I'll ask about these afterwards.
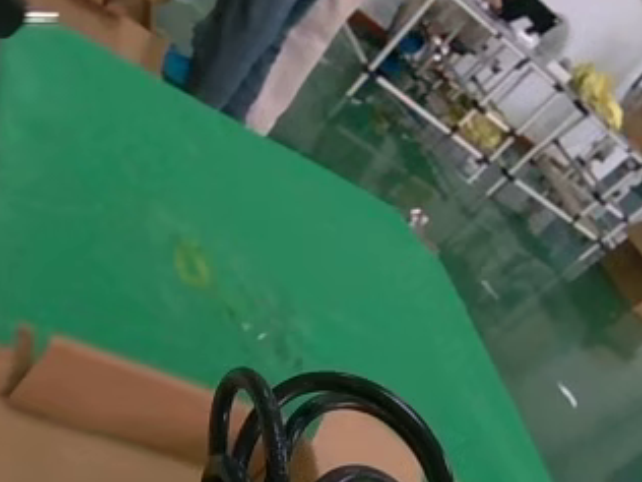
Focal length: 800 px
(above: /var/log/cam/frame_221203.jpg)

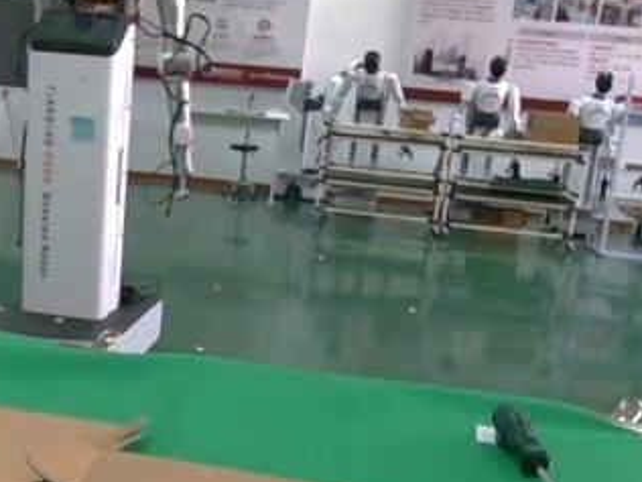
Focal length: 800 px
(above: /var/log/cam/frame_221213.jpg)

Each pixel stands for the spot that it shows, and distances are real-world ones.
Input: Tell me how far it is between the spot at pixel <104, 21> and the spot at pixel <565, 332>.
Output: around 9 ft
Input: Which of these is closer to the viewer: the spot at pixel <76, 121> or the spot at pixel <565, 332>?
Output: the spot at pixel <76, 121>
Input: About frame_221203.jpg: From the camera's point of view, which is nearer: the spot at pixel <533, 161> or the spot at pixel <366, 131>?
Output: the spot at pixel <366, 131>
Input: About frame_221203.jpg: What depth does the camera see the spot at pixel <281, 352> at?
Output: around 2 ft
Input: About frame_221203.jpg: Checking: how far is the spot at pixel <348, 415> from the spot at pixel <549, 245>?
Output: around 15 ft
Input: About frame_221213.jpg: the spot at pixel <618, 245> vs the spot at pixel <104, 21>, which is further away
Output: the spot at pixel <618, 245>
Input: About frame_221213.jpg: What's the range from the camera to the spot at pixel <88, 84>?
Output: around 8 ft
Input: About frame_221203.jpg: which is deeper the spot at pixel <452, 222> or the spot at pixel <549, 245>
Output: the spot at pixel <549, 245>
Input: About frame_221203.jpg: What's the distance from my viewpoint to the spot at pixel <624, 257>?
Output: around 18 ft
